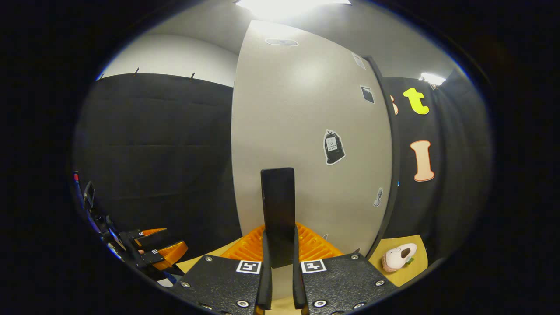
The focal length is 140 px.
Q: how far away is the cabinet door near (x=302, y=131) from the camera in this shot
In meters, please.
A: 0.163 m.
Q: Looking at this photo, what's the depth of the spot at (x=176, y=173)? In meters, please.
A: 0.606 m.
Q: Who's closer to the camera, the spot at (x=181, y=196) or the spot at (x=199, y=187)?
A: The spot at (x=181, y=196).
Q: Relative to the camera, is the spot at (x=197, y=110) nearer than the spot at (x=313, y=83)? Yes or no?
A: No.
